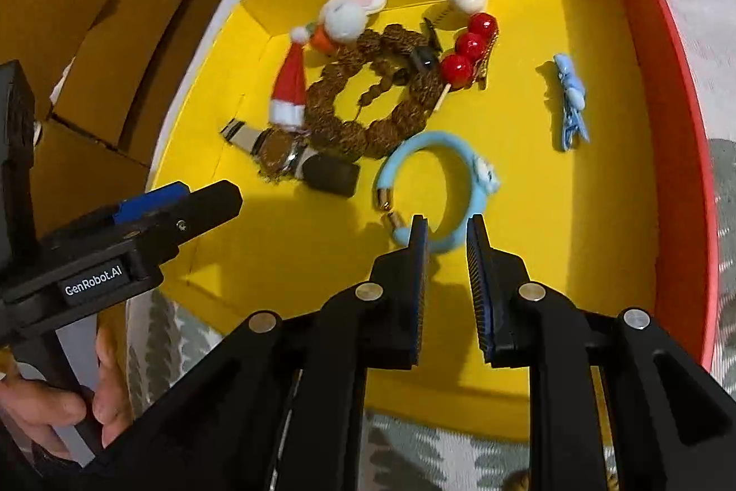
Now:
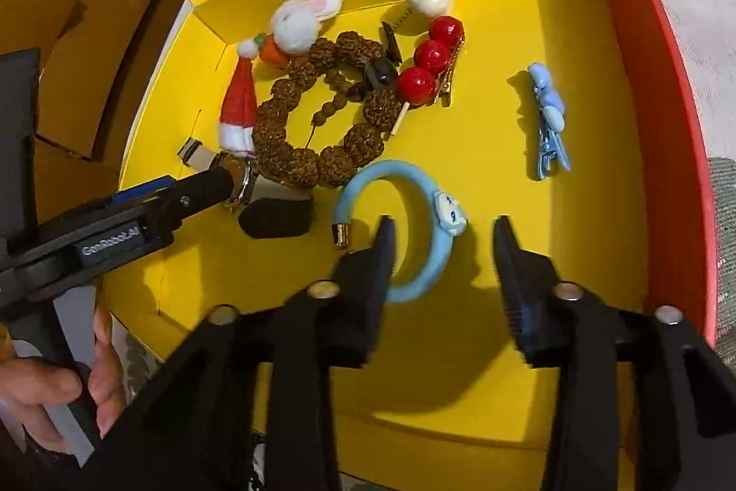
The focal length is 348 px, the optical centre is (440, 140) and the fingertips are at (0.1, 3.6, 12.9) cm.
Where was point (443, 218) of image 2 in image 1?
[481, 177]
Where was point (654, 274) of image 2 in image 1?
[664, 239]
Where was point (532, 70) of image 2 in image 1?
[557, 59]
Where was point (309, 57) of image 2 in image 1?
[357, 45]
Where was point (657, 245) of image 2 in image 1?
[666, 210]
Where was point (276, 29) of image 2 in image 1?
[327, 19]
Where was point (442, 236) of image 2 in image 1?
[480, 192]
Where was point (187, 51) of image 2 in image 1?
[232, 40]
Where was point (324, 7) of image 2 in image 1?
[370, 3]
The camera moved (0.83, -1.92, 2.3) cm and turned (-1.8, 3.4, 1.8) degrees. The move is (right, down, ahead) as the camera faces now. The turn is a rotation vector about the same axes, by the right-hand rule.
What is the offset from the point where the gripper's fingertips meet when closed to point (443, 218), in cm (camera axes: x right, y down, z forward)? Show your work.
Match in image 1: (481, 177)
Lens distortion: small
Without the rotation = (481, 177) rotated by (1.8, -3.4, -1.8) degrees = (461, 165)
Disparity in y = 165 - 218 = -53 px
Pixels from centre = 165 - 140 = 25 px
Depth = (focal length * move down - pixels from centre * move ahead) / disparity = (348 * (-1.92) - 25 * 2.3) / (-53) = (-668.16 - 57.5) / (-53) = -725.66 / (-53) = 13.7 cm
Right of the camera = (x - centre x) * depth / focal length = (443 - 440) * 13.7 / 348 = 0.1 cm
Down from the camera = (y - centre y) * depth / focal length = (218 - 140) * 13.7 / 348 = 3.1 cm
From the fingertips = (right, down, depth) - fingertips = (0.1, 3.1, 13.7) - (0.1, 3.6, 12.9) = (0.0, -0.5, 0.8) cm
Between the fingers? maybe
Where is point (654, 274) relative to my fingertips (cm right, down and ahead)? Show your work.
Match in image 1: (664, 239)
Lens distortion: too large to triangulate
Depth by eye ≈ 11.2 cm
Right of the camera ≈ 8.6 cm
Down from the camera ≈ 5.4 cm
From the fingertips = (right, down, depth) - fingertips = (8.6, 5.4, 11.2) - (0.1, 3.6, 12.9) = (8.5, 1.8, -1.7) cm
Between the fingers? no
